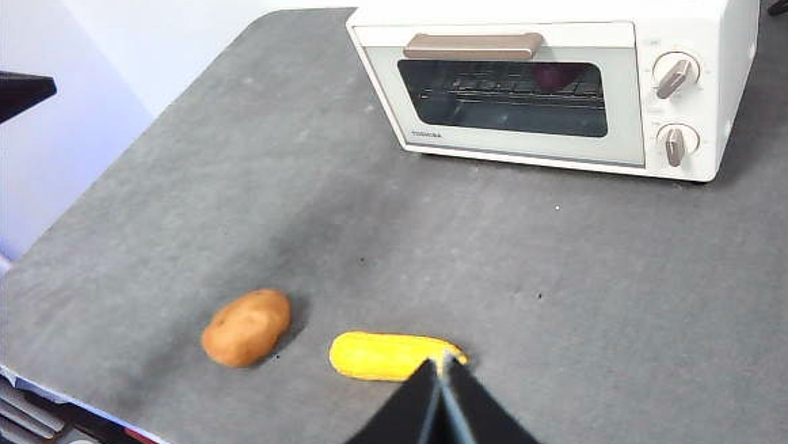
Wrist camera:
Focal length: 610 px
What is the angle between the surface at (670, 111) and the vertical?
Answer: 0 deg
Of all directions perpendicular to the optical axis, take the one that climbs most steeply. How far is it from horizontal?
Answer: 47 deg
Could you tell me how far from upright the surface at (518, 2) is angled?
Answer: 89 deg
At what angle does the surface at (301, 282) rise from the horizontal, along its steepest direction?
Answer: 0 deg
